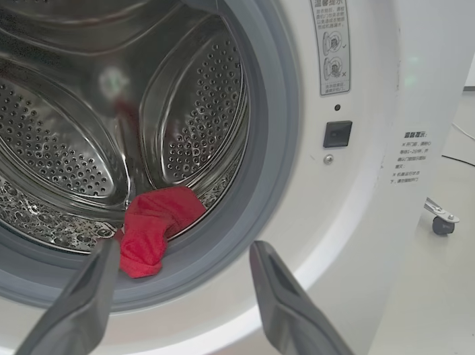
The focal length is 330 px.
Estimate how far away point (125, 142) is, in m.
0.580
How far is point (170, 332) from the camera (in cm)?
31.4
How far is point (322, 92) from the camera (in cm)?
21.3
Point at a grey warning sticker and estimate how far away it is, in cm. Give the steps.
Pixel: (328, 34)
Opposite edges: (316, 36), (349, 32)
Span in pixels = √((349 − 316)² + (36 − 32)²) = 33 px
True span ≈ 2.1 cm
Distance from the camera = focal length × true span ÷ span in pixels = 330 × 2.1 ÷ 33 = 21.0 cm
